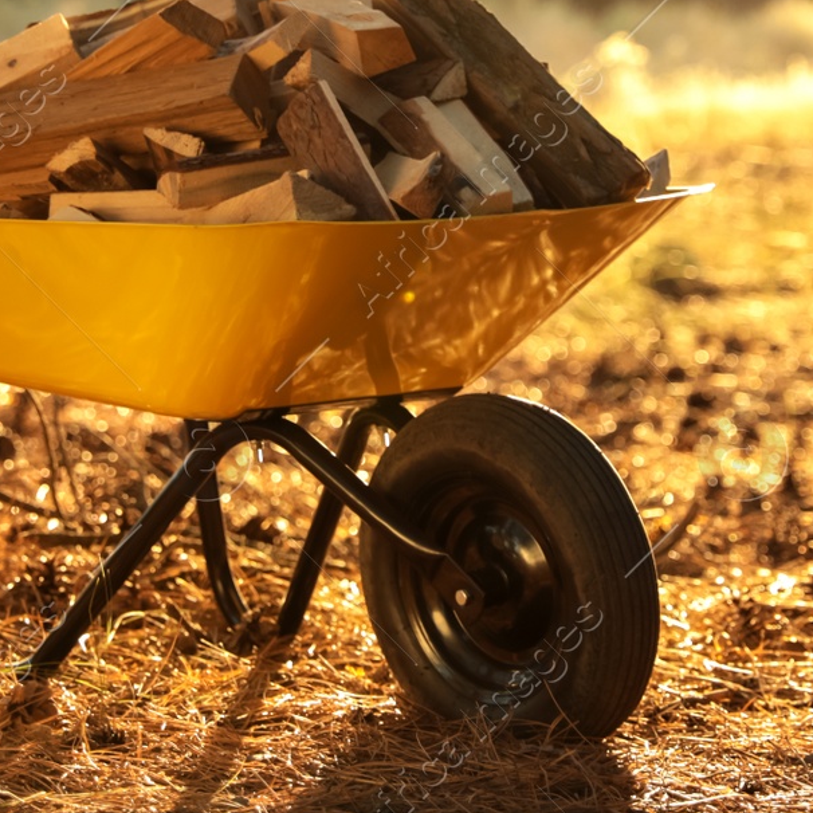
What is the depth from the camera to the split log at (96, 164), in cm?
244.7
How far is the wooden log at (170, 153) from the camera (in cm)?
235.4
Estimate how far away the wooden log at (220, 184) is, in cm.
232.0
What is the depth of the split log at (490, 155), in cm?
237.1
